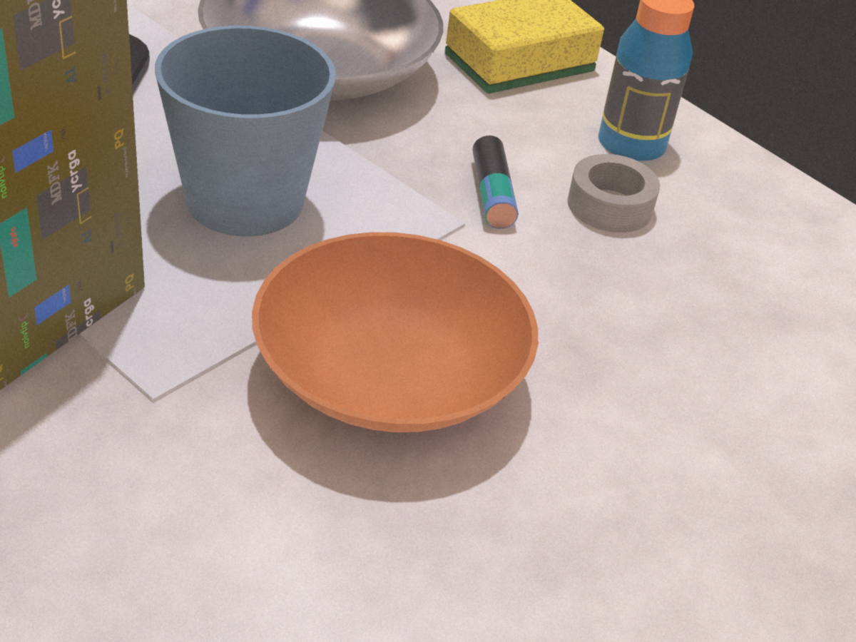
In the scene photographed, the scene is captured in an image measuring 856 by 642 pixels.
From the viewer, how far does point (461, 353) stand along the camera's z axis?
0.584m

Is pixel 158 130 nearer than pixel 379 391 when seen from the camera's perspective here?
No

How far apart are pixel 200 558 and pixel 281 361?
0.326 feet

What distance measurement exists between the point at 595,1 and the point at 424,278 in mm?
2097

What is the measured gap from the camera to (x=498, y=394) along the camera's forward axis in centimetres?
52.6

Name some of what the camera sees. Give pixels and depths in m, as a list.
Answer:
- bowl [394, 330]: 0.592 m
- battery [494, 182]: 0.674 m

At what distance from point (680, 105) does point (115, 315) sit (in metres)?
0.396

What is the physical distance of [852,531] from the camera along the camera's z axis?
53.5 cm

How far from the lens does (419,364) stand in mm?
577

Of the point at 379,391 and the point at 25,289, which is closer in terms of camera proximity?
the point at 25,289

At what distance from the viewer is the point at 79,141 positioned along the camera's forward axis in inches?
20.25

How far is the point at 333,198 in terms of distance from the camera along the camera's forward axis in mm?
674

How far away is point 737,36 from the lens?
8.255ft

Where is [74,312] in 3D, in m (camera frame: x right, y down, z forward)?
(-0.161, -0.004, 0.563)

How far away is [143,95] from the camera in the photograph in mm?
732

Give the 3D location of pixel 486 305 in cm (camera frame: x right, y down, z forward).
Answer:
(2.8, -0.7, 59.0)

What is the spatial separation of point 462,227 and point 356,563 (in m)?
0.235

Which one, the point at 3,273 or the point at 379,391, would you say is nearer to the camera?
the point at 3,273
